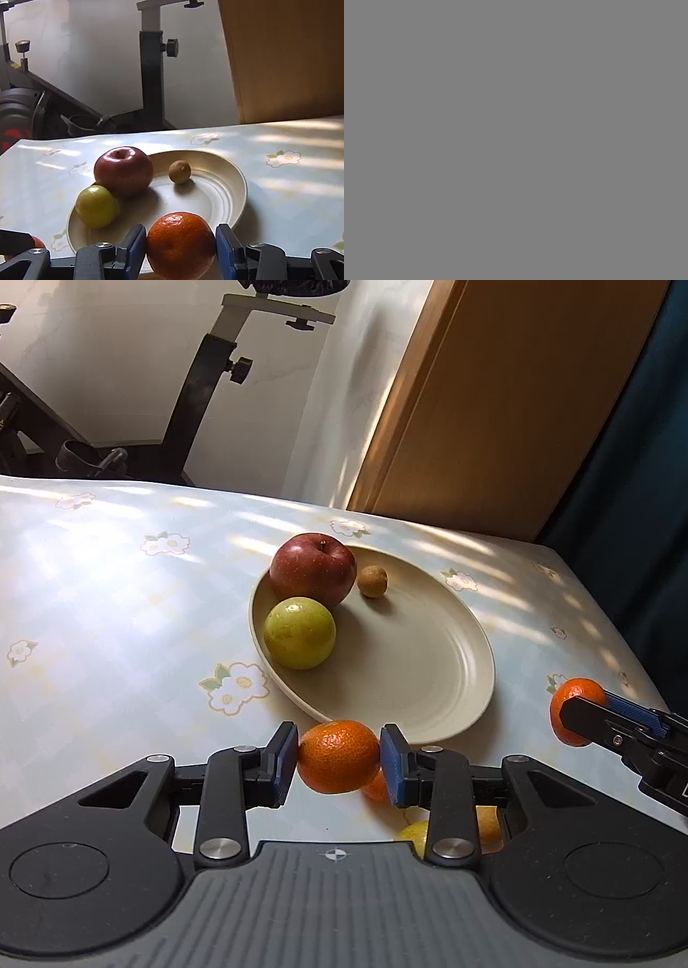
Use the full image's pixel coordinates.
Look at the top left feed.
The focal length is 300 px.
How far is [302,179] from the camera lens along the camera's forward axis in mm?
323

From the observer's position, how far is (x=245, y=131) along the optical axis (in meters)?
0.455

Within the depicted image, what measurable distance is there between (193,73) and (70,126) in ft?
1.748

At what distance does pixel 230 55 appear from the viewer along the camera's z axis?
1.562 ft

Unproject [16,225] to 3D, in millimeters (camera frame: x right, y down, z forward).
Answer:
(-219, 116, 376)

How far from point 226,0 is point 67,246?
40.7cm

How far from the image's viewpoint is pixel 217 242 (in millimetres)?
131

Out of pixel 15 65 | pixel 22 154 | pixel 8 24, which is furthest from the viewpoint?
pixel 8 24

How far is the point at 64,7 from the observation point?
111.3cm

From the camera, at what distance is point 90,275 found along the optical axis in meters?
0.077

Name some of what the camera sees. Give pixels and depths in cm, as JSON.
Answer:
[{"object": "exercise bike", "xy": [81, 104], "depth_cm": 98.4}]

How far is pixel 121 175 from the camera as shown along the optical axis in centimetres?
33.5

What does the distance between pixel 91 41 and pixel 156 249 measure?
1.171 meters

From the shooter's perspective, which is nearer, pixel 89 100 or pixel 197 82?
pixel 197 82

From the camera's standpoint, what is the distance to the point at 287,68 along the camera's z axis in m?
0.456

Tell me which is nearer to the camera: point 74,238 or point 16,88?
point 74,238

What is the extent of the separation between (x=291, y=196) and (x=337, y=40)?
276mm

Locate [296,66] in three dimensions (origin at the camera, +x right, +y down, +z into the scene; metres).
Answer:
(0.197, -0.121, 0.451)
